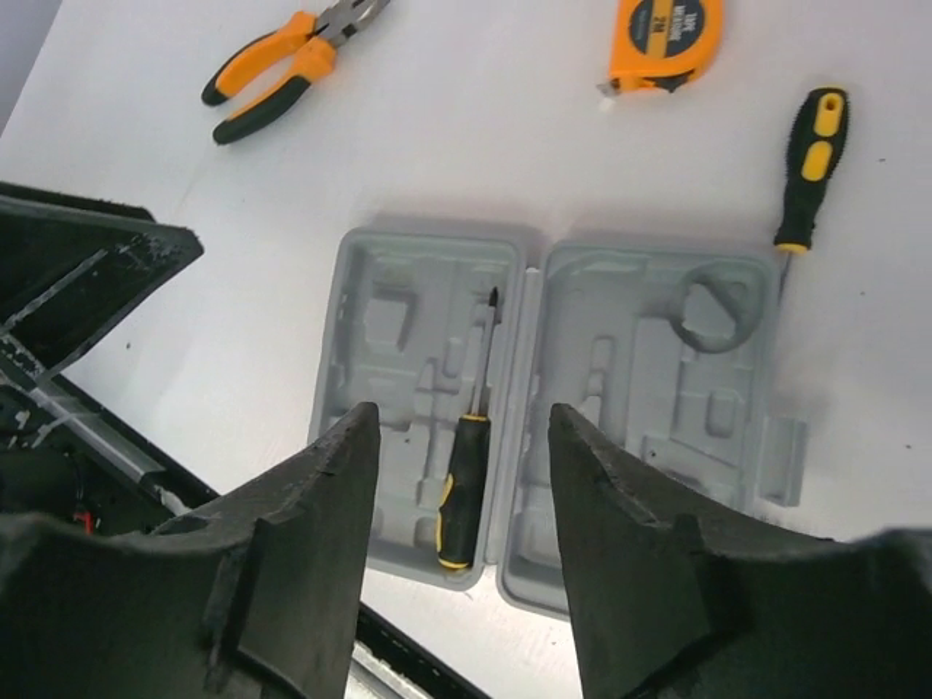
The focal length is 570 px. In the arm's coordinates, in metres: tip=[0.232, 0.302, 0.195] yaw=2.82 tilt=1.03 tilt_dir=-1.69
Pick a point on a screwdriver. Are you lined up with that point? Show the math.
Screwdriver: at (463, 488)
Spot straight below the gripper: (566, 409)
Gap right in the picture: about -0.053 m
Gap up in the picture: about -0.043 m
Picture right, in the arm's axes = (cos(yaw), sin(yaw)) = (cos(2.82), sin(2.82)) = (-0.949, 0.316)
Picture up, in the arm's axes = (-sin(yaw), cos(yaw)) = (-0.316, -0.949)
Move = gap right * picture right + gap up * picture up = -0.053 * (-0.949, 0.316) + (-0.043) * (-0.316, -0.949) = (0.064, 0.024) m
New position = tip + move = (0.232, 0.302) + (0.064, 0.024) = (0.296, 0.326) m
Length of the move = sqrt(0.064^2 + 0.024^2) = 0.068 m
Lined up (within 0.02 m)? 0.068 >= 0.02, so no
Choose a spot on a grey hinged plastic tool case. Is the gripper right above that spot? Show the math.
Grey hinged plastic tool case: at (619, 331)
Spot straight below the gripper: (566, 409)
Gap right in the picture: about 0.031 m
Gap up in the picture: about 0.043 m
Picture right, in the arm's axes = (cos(yaw), sin(yaw)) = (cos(2.82), sin(2.82)) = (-0.949, 0.316)
Picture up, in the arm's axes = (-sin(yaw), cos(yaw)) = (-0.316, -0.949)
Move = gap right * picture right + gap up * picture up = 0.031 * (-0.949, 0.316) + 0.043 * (-0.316, -0.949) = (-0.043, -0.031) m
New position = tip + move = (0.232, 0.302) + (-0.043, -0.031) = (0.189, 0.271) m
Length of the move = sqrt((-0.043)^2 + (-0.031)^2) = 0.053 m
Lined up (within 0.02 m)? 0.053 >= 0.02, so no
